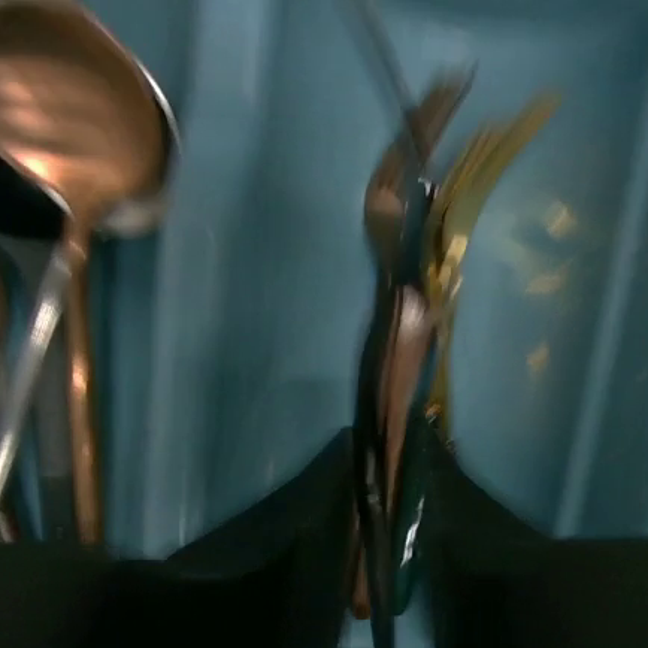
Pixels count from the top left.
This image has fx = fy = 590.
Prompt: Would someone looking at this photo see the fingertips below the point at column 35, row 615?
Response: No.

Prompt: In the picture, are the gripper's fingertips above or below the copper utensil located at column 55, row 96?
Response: Below.

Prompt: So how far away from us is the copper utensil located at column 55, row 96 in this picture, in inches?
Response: 5.4 inches.

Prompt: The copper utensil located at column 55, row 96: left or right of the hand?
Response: Left.

